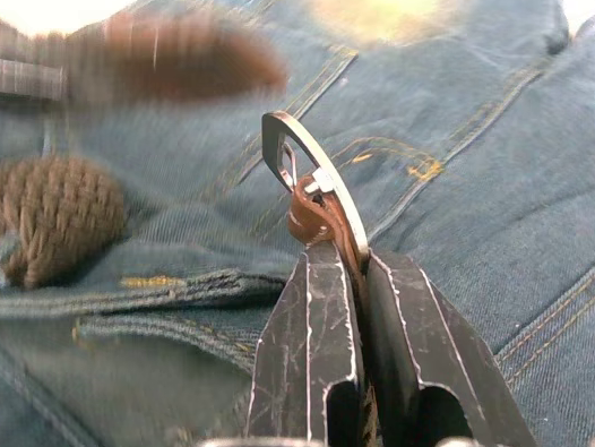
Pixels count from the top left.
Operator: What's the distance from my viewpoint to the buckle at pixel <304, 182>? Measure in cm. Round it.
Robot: Depth: 12 centimeters.
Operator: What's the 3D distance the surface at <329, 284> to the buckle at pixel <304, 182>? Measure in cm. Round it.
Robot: Around 5 centimeters, point to point.
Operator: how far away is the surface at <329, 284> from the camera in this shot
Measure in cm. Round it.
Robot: Its depth is about 7 centimeters.
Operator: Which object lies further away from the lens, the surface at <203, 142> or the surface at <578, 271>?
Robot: The surface at <203, 142> is further.
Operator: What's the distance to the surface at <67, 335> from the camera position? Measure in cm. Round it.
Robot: 16 centimeters from the camera.
